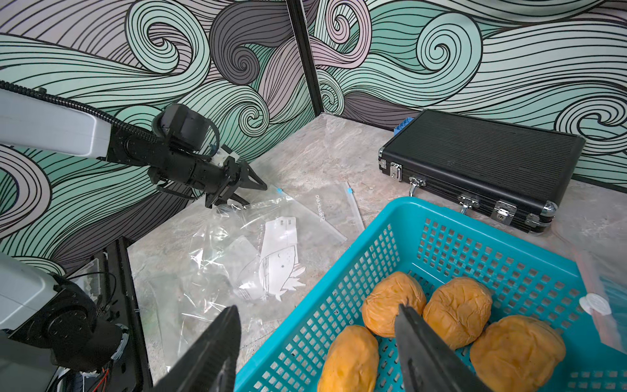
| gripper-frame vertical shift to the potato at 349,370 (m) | 0.180 down |
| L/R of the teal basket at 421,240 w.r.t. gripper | right |
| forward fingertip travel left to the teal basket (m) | 0.212 |
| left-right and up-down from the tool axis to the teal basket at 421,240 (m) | 0.154 right; 0.122 down |
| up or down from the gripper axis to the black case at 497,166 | down |
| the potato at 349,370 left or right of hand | right |
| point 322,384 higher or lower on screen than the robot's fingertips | lower |
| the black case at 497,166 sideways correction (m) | 0.311 right |
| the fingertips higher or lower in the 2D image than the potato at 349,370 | higher |
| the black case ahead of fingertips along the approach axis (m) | 0.308 |
